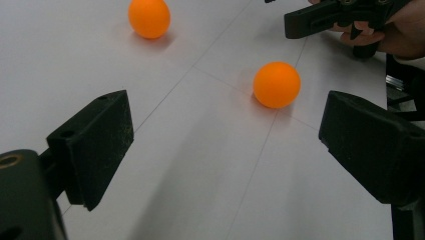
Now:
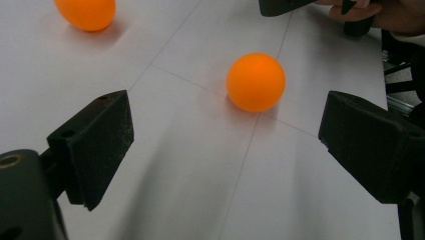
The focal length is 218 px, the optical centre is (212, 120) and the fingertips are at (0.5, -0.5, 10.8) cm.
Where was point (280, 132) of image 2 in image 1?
[294, 127]
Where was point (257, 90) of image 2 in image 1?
[277, 89]
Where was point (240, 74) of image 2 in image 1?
[264, 77]
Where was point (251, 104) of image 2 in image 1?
[271, 101]
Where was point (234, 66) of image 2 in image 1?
[260, 71]
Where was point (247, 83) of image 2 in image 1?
[271, 84]
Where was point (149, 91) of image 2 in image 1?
[191, 88]
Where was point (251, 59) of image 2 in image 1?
[274, 66]
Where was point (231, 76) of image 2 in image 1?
[257, 79]
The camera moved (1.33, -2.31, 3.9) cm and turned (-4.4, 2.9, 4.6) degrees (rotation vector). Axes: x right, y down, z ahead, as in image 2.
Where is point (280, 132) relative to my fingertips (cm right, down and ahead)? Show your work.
In image 1: (294, 127)
Lens distortion: small
With the camera's turn undone = (294, 127) rotated by (4.4, -2.9, -4.6) degrees = (281, 104)
Disparity in y = 104 - 132 = -28 px
Pixels from centre = 104 - 120 = -16 px
Depth = (focal length * move down - pixels from centre * move ahead) / disparity = (218 * (-2.31) - (-16) * 3.9) / (-28) = (-503.58 - (-62.4)) / (-28) = -441.18 / (-28) = 15.8 cm
Right of the camera = (x - centre x) * depth / focal length = (280 - 212) * 15.8 / 218 = 4.9 cm
Down from the camera = (y - centre y) * depth / focal length = (132 - 120) * 15.8 / 218 = 0.9 cm
Offset = (right, down, depth) - fingertips = (4.9, 0.9, 15.8) - (0.5, -0.5, 10.8) = (4.4, 1.4, 5.0) cm
Between the fingers? no
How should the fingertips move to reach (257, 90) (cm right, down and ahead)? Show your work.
In image 1: (277, 89)
Lens distortion: small
With the camera's turn undone = (277, 89) rotated by (4.4, -2.9, -4.6) degrees = (263, 68)
Disparity in y = 68 - 90 = -22 px
Pixels from centre = 68 - 120 = -52 px
Depth = (focal length * move down - pixels from centre * move ahead) / disparity = (218 * (-2.31) - (-52) * 3.9) / (-22) = (-503.58 - (-202.8)) / (-22) = -300.78 / (-22) = 13.7 cm
Right of the camera = (x - centre x) * depth / focal length = (257 - 212) * 13.7 / 218 = 2.8 cm
Down from the camera = (y - centre y) * depth / focal length = (90 - 120) * 13.7 / 218 = -1.9 cm
Offset = (right, down, depth) - fingertips = (2.8, -1.9, 13.7) - (0.5, -0.5, 10.8) = (2.3, -1.4, 2.9) cm
Between the fingers? no
